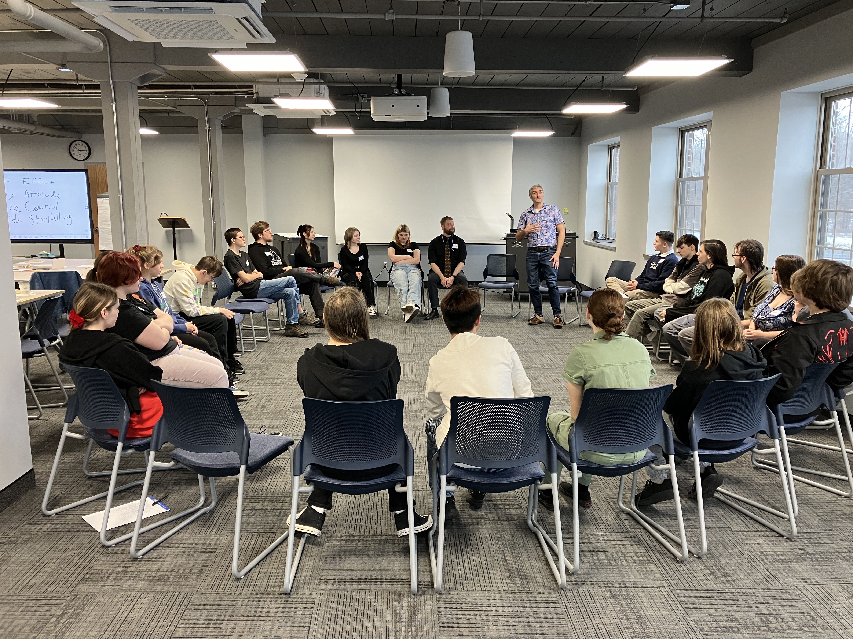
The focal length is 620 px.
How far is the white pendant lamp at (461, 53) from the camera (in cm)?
514.5
